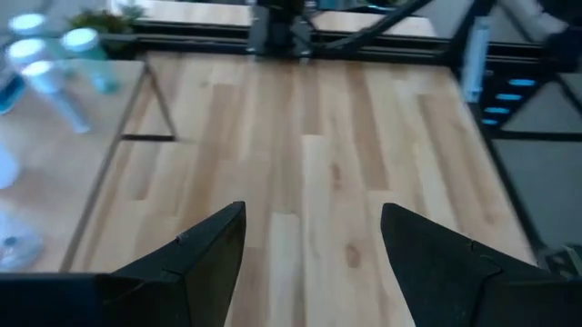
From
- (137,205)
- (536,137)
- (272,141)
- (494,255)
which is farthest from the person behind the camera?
(536,137)

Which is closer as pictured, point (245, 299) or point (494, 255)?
point (494, 255)

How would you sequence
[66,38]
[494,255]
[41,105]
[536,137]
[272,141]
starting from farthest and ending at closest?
[536,137], [272,141], [41,105], [66,38], [494,255]

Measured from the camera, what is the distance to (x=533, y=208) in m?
0.442

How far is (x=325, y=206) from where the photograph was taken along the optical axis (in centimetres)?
42.5

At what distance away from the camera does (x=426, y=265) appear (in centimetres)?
8.0

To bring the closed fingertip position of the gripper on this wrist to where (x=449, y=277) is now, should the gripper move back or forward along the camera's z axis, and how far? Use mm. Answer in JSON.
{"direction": "back", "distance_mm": 39}

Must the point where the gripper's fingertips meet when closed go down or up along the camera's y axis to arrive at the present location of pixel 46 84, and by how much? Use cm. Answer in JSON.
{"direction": "up", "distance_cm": 8.6}

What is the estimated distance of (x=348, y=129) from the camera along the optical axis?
1.666ft

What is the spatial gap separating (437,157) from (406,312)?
0.833 ft

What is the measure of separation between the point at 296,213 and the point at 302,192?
3.5 centimetres

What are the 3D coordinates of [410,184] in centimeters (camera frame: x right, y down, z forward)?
(18.1, 2.9, 45.4)

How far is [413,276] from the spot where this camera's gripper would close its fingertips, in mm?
37

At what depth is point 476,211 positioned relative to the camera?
436mm

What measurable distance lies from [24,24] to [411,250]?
1.300 feet

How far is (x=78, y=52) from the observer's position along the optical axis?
0.933 feet

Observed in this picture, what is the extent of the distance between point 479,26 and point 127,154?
652 mm

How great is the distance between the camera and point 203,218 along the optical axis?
405 millimetres

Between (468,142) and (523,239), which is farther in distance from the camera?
(468,142)

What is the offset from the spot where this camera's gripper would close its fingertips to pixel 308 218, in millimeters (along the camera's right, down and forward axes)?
(12, 54, 304)

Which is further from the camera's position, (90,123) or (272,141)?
(272,141)

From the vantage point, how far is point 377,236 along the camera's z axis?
1.332 ft

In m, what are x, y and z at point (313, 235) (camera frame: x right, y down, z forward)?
(0.027, 0.094, 0.401)

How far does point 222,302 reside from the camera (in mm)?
79

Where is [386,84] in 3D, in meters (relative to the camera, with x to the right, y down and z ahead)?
(0.183, -0.160, 0.578)

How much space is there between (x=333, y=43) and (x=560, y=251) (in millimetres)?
493

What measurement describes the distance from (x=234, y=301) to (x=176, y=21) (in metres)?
0.596
